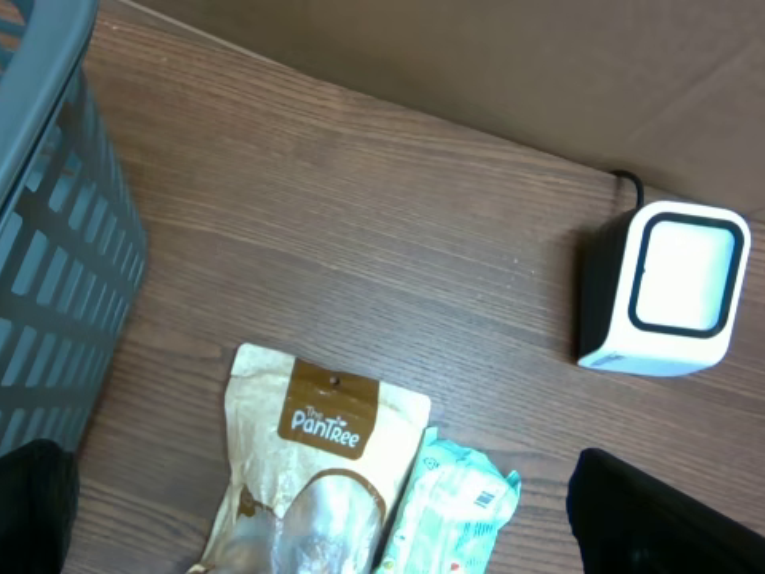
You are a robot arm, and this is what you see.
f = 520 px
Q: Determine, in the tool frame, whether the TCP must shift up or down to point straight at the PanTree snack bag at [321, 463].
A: down
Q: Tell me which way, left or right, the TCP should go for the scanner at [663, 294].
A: right
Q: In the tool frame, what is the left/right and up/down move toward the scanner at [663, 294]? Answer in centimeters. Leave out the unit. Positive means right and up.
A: (24.2, -9.0)
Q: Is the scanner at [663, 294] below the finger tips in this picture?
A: no
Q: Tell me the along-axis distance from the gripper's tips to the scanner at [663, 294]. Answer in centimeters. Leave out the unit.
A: 25.2
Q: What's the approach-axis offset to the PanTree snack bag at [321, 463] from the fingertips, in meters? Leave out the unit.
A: 0.200
